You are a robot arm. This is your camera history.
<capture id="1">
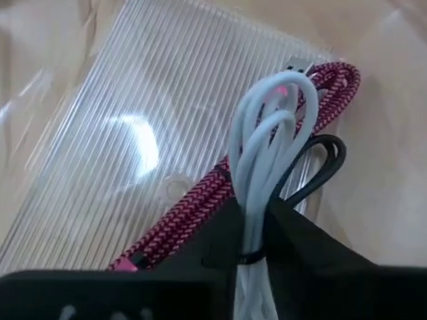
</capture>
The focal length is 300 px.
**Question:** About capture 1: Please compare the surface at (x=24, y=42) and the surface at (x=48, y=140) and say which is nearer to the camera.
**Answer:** That's the surface at (x=48, y=140).

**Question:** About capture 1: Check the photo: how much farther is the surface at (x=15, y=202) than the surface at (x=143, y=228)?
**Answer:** Depth difference is 3.0cm.

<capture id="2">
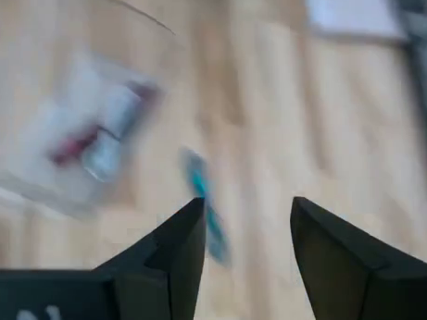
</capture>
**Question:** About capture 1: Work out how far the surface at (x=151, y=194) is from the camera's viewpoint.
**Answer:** About 16.9cm.

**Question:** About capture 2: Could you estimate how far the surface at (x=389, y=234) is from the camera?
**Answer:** Looks like 45.7cm.

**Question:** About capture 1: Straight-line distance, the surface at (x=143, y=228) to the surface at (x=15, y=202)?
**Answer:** Roughly 9.5cm.

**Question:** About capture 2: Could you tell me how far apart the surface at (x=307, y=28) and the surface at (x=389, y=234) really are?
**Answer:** Straight line: 38.1cm.

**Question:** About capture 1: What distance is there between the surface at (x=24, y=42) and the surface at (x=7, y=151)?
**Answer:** My estimate is 10.0cm.

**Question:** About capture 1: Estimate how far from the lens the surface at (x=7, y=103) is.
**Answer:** That's 22.9cm.

